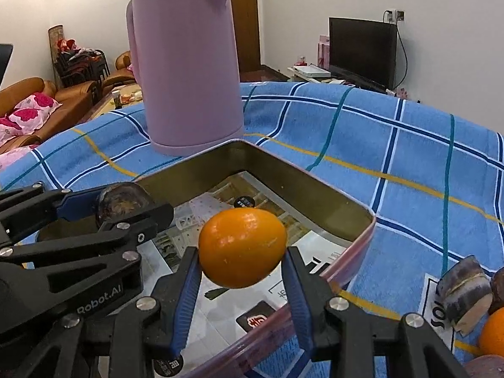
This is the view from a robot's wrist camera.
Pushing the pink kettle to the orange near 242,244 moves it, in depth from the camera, closer
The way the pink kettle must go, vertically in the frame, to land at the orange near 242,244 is down.
